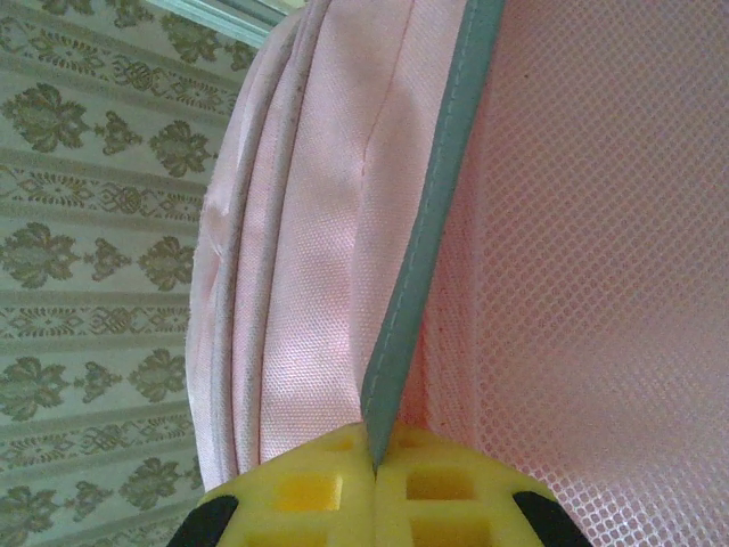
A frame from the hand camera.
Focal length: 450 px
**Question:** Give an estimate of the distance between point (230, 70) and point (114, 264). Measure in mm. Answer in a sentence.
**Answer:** I'd say 285 millimetres.

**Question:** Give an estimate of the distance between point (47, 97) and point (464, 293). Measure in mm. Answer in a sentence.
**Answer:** I'd say 527 millimetres.

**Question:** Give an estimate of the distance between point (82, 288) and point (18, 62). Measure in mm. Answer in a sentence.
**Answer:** I'd say 233 millimetres.

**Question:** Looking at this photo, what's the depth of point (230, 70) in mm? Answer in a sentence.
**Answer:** It's roughly 571 millimetres from the lens.

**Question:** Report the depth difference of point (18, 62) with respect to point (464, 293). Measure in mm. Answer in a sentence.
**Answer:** It's 331 millimetres deeper.

